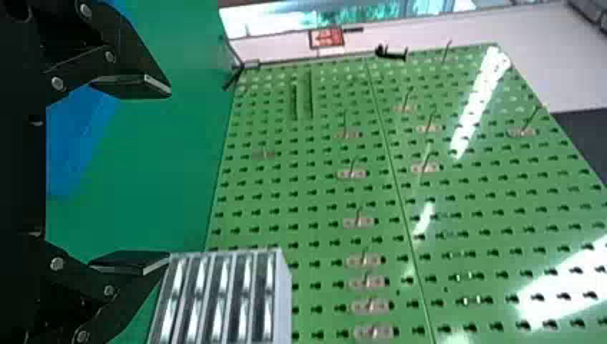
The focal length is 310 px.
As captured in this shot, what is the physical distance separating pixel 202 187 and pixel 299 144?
0.317 m

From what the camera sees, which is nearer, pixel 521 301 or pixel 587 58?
pixel 521 301

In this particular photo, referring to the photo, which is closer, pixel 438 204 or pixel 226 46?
pixel 438 204

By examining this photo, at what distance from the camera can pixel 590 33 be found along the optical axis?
4.235 feet

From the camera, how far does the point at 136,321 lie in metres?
0.488

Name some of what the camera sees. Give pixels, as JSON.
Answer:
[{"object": "bin", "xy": [76, 144]}]

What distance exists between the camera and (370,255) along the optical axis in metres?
0.707

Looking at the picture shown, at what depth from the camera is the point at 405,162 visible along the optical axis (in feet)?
2.818

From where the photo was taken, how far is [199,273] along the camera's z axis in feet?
1.825

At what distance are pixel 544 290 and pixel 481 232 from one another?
15.6 centimetres

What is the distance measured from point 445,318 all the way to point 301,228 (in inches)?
14.34

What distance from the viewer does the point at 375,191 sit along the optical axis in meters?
0.812

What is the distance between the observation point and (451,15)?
5.060 ft

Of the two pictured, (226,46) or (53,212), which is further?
(226,46)

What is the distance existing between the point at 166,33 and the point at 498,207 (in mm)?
862

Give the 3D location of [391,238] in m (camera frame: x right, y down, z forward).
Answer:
(0.203, 0.150, 0.726)

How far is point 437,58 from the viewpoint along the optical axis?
113.7 cm

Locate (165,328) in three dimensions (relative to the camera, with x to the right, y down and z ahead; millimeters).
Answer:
(-229, 252, 502)
